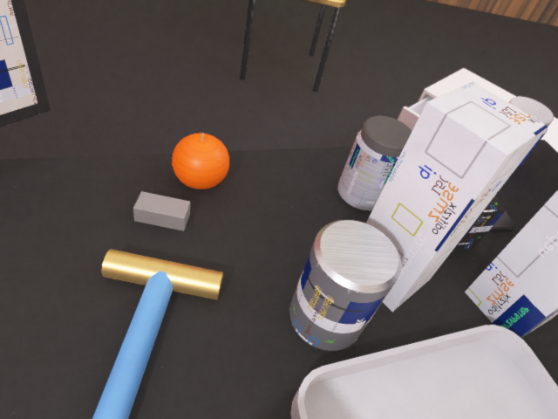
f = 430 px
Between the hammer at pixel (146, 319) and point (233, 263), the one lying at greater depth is point (233, 263).
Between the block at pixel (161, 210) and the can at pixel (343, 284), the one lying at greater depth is the block.
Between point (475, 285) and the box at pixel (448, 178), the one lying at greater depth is point (475, 285).
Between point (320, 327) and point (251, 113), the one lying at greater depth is point (251, 113).
